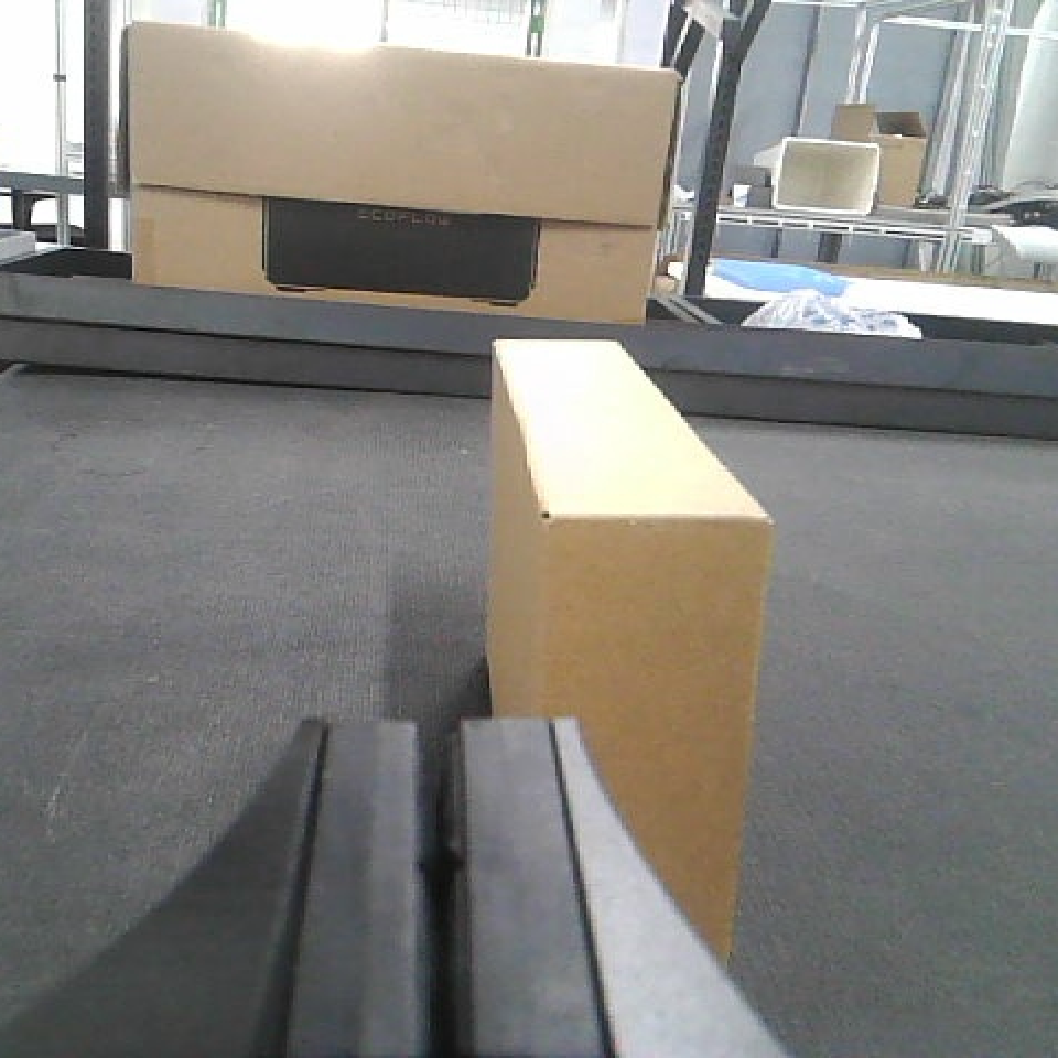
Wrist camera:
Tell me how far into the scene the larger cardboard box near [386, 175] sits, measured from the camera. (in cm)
I'd estimate 94.8cm.
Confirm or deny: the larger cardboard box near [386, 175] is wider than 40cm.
no
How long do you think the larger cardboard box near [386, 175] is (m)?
It measures roughly 0.472m.
